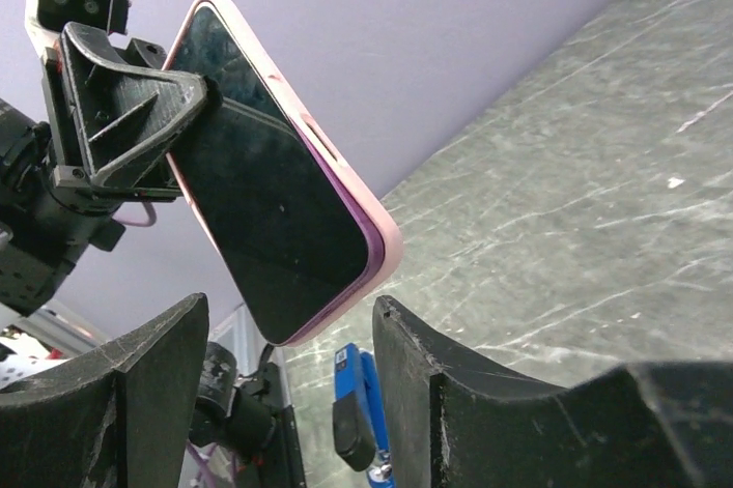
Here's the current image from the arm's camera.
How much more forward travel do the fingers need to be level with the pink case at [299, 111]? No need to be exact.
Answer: Approx. 6cm.
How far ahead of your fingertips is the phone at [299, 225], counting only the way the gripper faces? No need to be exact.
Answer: Roughly 3cm ahead of the tips.
